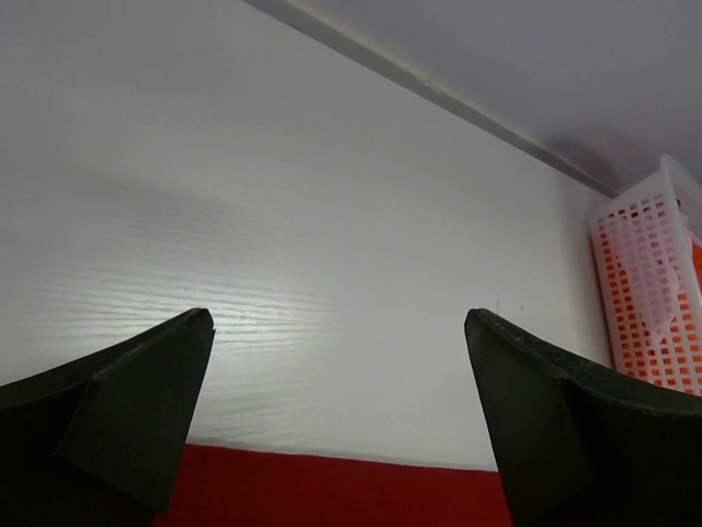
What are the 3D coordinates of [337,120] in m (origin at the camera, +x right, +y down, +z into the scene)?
(-0.012, -0.104, 0.298)

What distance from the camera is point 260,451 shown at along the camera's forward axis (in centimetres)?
20.4

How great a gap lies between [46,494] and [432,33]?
0.395 meters

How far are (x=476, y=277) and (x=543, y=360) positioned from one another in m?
0.275

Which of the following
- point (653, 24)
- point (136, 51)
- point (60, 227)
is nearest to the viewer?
point (60, 227)

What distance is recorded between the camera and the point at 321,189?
0.273 metres

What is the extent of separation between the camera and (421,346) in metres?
0.297

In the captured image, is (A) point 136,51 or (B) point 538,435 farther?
(A) point 136,51

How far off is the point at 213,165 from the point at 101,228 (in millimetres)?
67

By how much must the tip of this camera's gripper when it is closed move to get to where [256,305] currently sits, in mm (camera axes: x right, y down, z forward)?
(-45, 3, 74)

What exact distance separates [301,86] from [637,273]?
422 mm

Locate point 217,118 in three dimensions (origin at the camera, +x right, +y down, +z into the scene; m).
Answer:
(-0.075, -0.084, 0.236)

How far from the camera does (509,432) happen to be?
11.1 cm

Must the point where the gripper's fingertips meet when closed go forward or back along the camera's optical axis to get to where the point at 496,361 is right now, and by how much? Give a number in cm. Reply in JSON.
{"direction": "back", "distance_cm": 2.9}

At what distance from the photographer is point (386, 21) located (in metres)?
0.348

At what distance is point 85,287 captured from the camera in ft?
0.575

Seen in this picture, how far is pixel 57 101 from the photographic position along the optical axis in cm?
18.6

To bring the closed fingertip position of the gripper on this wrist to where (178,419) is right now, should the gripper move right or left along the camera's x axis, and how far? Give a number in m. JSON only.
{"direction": "left", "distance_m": 0.044}

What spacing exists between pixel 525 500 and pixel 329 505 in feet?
0.474

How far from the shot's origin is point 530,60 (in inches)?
15.84

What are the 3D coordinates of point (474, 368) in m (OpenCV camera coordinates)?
(0.040, 0.033, 0.142)

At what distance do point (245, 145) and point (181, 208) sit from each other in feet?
0.187

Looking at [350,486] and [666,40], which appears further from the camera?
[666,40]

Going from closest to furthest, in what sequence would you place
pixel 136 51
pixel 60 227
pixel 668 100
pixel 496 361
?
pixel 496 361
pixel 60 227
pixel 136 51
pixel 668 100

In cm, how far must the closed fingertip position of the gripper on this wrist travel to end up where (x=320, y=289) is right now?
10.5

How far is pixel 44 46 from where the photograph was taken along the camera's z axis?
7.39 inches

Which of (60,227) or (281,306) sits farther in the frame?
(281,306)
